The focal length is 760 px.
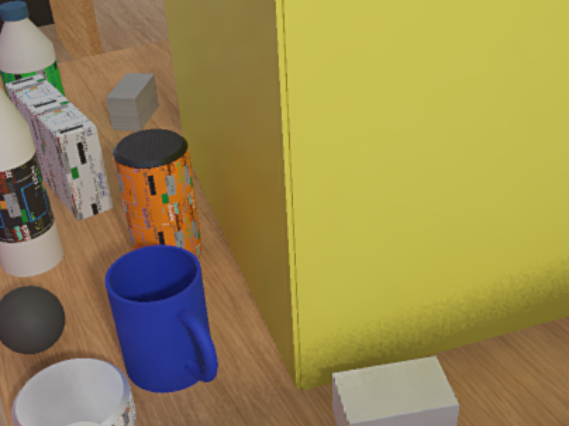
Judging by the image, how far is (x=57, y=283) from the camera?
0.712 metres

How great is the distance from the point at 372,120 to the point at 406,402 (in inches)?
7.72

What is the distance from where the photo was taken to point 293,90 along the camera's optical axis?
44.6 cm

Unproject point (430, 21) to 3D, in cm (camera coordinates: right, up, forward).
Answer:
(8.5, 11.1, 45.1)

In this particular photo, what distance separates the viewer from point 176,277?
612 millimetres

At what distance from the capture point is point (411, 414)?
51.3 cm

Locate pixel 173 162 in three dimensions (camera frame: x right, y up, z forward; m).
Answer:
(-0.094, 0.043, 0.655)

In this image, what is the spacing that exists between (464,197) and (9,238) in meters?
0.412

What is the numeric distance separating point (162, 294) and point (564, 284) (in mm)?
328

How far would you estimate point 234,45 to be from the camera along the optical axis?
0.536 metres

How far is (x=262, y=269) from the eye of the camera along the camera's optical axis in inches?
24.12

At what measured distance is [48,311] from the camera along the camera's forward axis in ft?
2.005

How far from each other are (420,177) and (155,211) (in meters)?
0.261

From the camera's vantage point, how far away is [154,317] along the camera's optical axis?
547 mm

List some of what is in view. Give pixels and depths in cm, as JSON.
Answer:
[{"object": "block", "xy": [133, 101], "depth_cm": 93.4}, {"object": "can", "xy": [158, 190], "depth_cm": 66.1}, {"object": "mug", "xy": [164, 324], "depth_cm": 55.2}]
